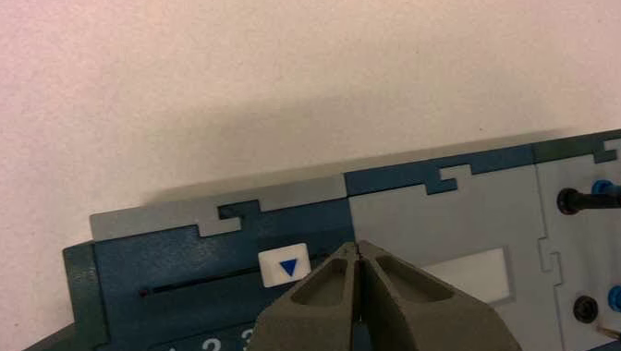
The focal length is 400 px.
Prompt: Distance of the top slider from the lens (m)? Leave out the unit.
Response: 0.156

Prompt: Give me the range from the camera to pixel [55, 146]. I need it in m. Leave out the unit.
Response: 0.227

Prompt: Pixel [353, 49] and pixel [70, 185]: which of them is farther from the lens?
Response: pixel [353, 49]

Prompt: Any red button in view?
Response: No.

